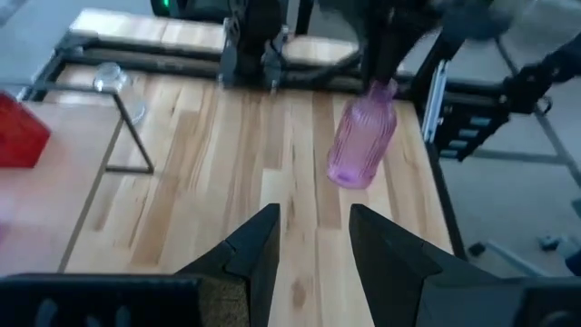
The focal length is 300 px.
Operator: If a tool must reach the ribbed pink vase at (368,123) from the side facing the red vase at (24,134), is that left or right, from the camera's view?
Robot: Left.
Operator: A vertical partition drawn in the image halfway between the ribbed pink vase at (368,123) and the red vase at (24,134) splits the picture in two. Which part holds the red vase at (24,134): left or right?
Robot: Left.
